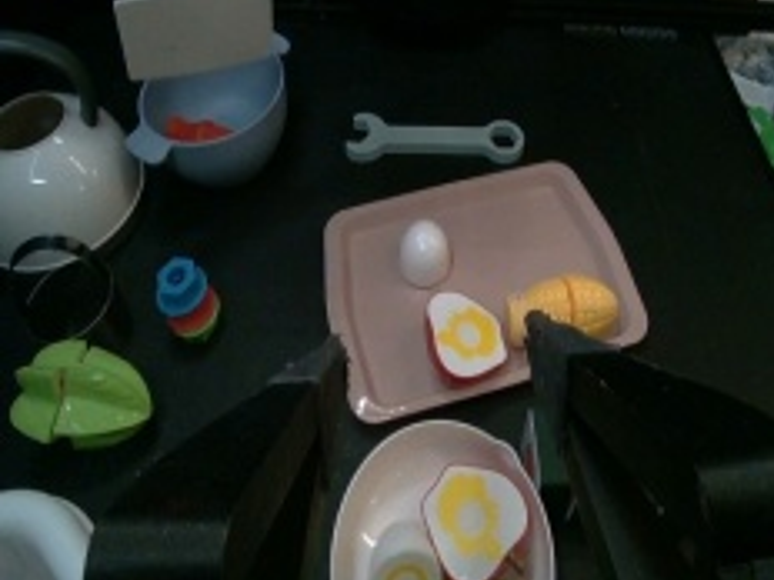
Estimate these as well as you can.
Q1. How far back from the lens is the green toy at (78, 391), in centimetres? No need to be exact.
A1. 32 centimetres

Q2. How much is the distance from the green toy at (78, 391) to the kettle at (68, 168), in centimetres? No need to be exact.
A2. 14 centimetres

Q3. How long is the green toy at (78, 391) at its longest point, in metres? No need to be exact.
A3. 0.08 metres

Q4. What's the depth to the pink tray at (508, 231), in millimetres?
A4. 442 millimetres

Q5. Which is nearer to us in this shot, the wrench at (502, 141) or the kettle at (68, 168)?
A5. the kettle

